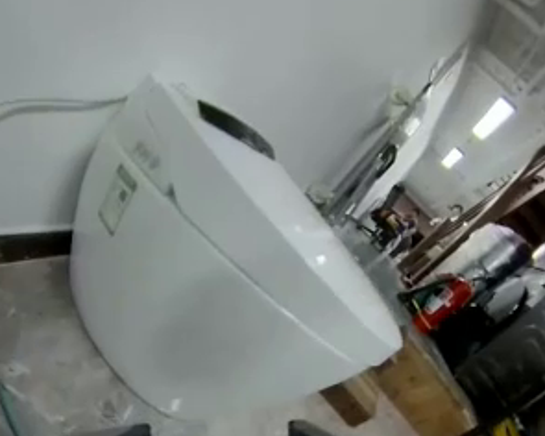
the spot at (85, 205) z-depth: 0.45 metres.
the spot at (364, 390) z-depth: 0.92 metres.
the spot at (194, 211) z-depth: 0.34 metres.
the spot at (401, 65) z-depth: 1.53 metres.
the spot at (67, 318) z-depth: 0.47 metres.
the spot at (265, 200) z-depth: 0.36 metres.
